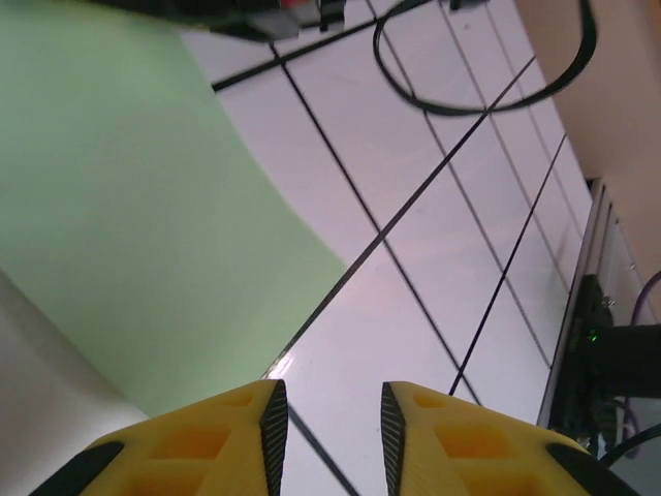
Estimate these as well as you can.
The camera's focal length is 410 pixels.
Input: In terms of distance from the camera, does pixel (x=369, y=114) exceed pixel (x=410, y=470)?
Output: Yes
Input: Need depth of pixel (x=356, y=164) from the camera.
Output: ~216 mm
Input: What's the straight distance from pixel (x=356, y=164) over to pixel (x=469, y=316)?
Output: ~127 mm
